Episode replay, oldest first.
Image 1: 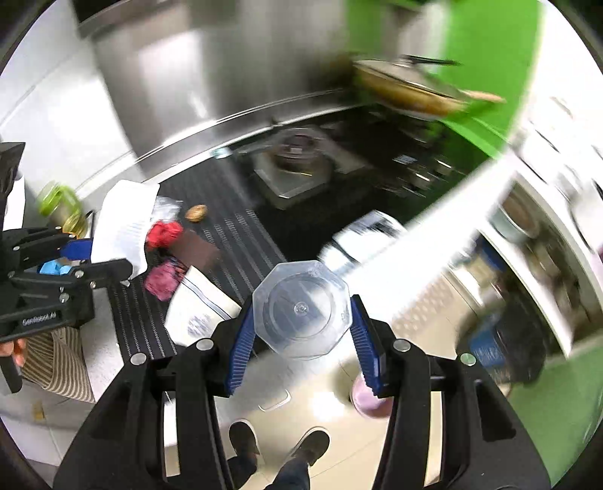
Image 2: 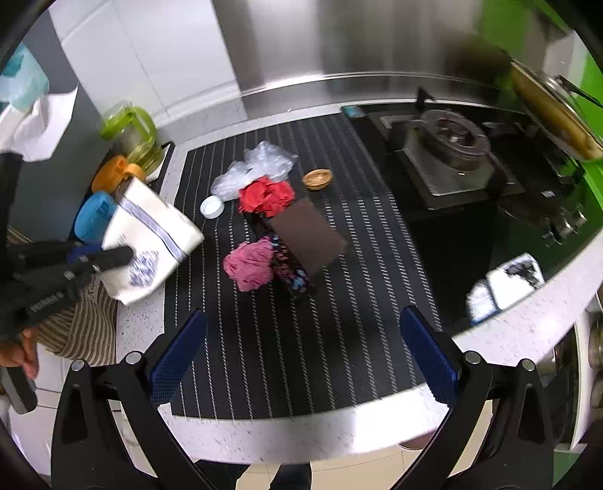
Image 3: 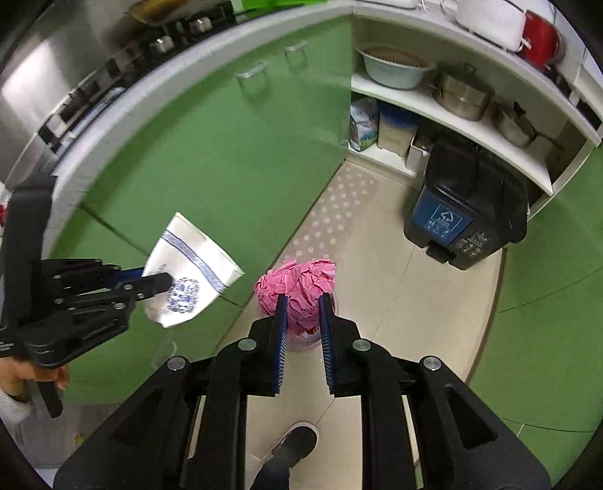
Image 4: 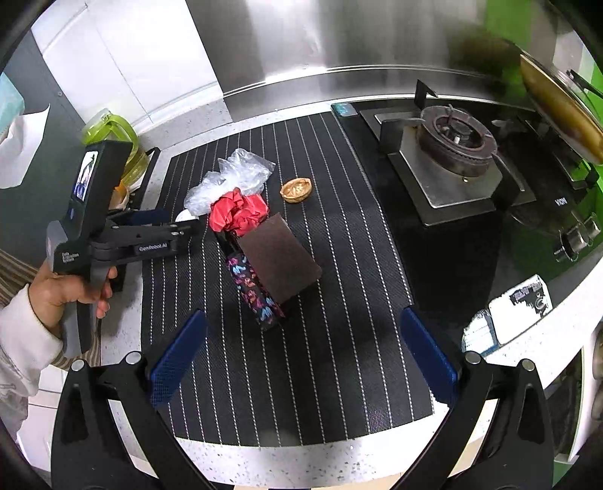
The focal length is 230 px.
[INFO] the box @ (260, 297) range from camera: 19.6cm.
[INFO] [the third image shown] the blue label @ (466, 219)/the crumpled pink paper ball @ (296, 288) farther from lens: The blue label.
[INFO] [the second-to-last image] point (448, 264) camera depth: 83.8cm.
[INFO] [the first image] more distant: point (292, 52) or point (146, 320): Point (292, 52).
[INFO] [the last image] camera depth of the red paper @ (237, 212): 22.2cm.
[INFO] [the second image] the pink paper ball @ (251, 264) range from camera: 21.2cm.
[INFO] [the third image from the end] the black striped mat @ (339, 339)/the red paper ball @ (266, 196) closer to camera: The black striped mat.
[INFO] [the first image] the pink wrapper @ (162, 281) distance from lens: 27.5cm.
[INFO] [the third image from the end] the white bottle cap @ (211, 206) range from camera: 29.1cm.
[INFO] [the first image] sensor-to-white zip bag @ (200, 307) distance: 28.3cm.
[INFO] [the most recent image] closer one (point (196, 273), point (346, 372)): Point (346, 372).
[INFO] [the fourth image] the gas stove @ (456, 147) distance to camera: 21.7cm.
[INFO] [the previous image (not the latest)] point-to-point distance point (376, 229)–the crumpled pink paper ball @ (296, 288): 86.4cm.
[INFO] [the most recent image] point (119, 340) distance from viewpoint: 21.7cm.
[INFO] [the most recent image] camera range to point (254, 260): 21.0cm.
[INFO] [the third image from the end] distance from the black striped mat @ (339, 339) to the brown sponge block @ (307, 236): 10.8cm.
